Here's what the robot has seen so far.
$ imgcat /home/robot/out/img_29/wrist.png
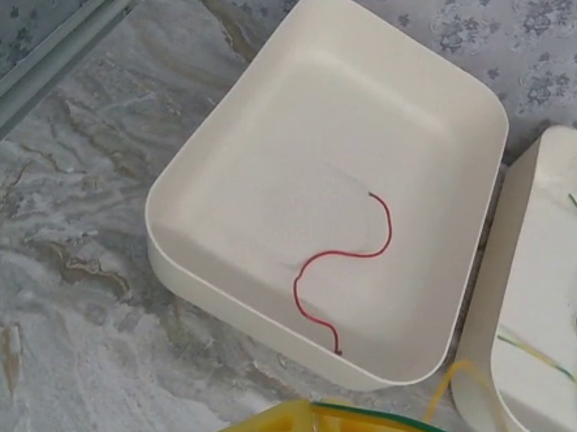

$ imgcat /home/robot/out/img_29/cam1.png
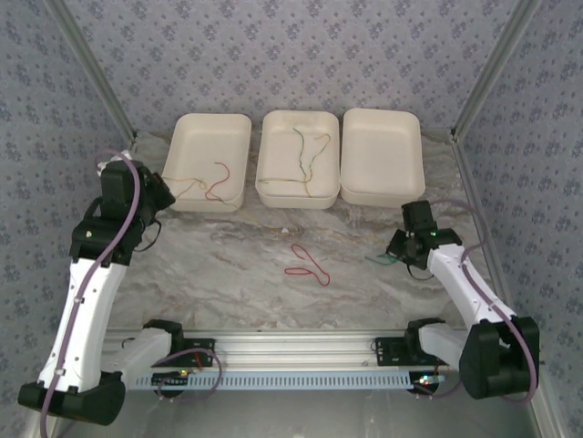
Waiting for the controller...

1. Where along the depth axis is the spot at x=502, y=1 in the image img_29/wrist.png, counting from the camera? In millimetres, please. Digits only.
507
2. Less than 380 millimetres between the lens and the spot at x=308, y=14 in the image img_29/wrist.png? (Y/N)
N
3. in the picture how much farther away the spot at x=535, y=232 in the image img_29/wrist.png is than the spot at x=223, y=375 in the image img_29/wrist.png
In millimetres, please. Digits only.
174
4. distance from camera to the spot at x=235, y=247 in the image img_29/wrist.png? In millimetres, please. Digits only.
455
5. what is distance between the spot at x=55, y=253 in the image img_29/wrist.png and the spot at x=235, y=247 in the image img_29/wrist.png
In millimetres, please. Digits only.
145
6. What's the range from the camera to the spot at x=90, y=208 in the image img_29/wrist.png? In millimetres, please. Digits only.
435
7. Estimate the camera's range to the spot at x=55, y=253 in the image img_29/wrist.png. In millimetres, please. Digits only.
409
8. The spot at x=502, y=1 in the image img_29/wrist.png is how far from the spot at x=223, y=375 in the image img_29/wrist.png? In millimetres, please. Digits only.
443
